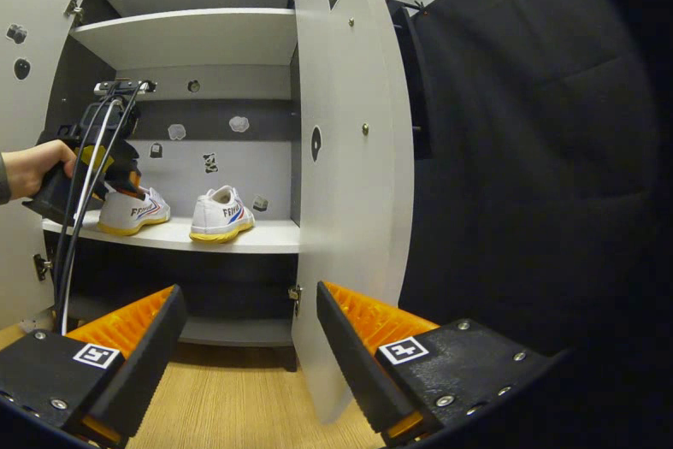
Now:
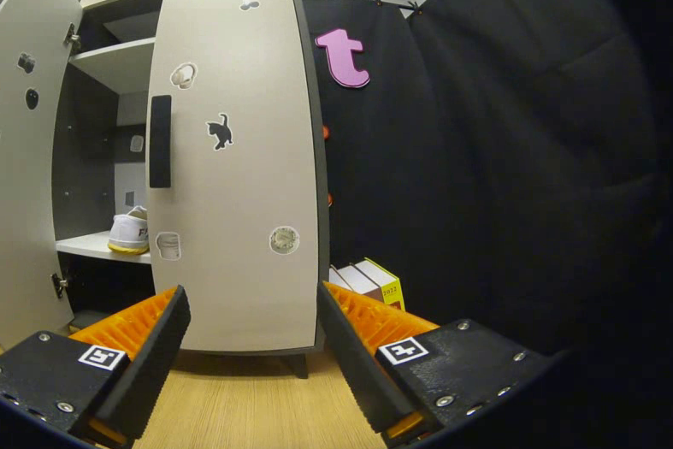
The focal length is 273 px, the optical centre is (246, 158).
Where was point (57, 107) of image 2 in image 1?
[54, 78]
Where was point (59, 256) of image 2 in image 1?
[45, 236]
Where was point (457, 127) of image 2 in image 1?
[455, 128]
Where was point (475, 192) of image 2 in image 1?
[468, 194]
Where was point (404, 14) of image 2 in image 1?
[410, 12]
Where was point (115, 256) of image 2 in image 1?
[105, 236]
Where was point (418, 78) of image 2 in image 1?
[419, 77]
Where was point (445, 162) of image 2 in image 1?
[440, 161]
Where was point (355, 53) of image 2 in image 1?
hidden
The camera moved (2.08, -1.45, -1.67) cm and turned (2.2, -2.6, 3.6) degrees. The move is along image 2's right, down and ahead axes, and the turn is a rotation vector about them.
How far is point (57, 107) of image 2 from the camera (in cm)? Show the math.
Same point in image 1: (54, 78)
Lens distortion: too large to triangulate
Depth by eye ≈ 46.2 cm
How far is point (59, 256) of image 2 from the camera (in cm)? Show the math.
Same point in image 1: (45, 236)
Lens distortion: too large to triangulate
Depth by eye ≈ 43.0 cm
